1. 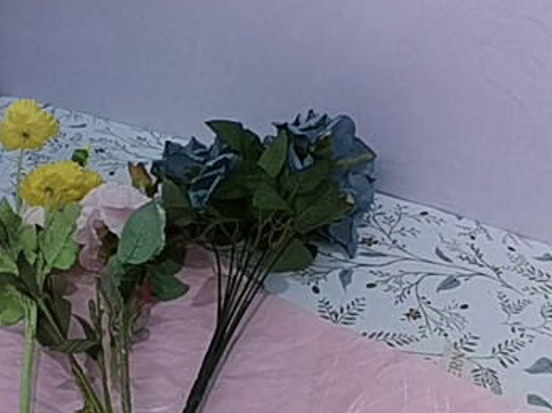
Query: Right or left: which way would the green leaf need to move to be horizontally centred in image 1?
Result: right
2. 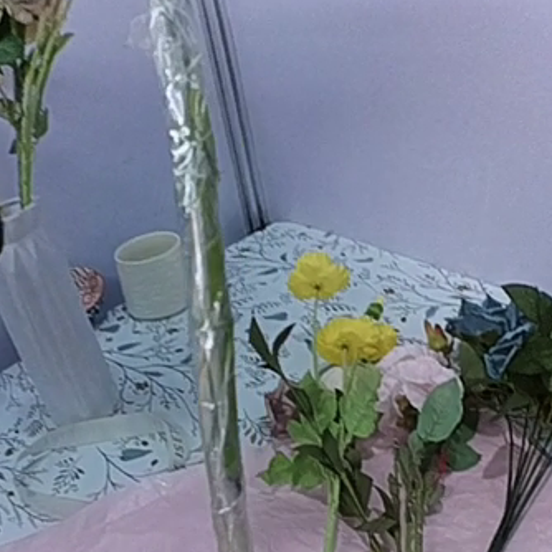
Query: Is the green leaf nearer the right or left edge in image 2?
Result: right
